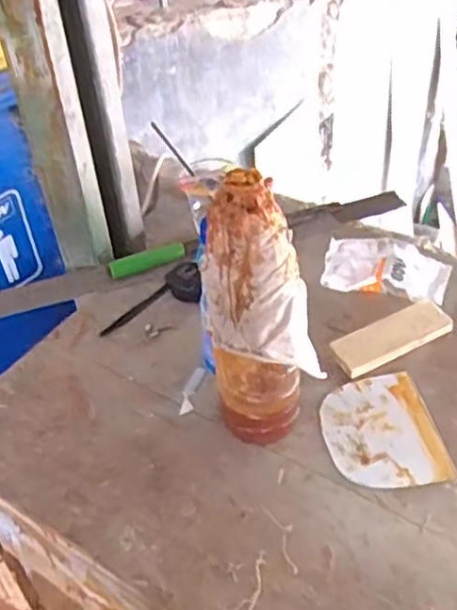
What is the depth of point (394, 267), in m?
0.879
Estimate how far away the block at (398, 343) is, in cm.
83.2
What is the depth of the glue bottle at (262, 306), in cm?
64.3
